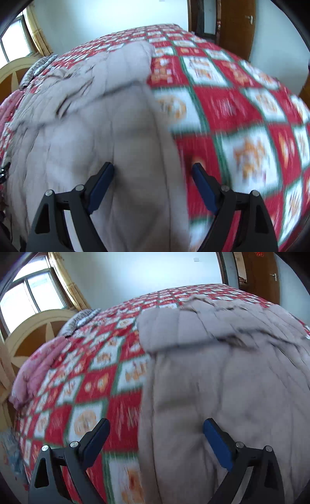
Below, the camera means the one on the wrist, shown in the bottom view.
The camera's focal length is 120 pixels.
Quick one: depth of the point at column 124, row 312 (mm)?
605 mm
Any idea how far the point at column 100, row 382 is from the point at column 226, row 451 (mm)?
240 mm
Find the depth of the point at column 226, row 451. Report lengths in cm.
5.8 cm
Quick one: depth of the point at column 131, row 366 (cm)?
23.4 cm
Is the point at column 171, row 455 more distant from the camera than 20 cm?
No
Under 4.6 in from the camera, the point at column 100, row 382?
No
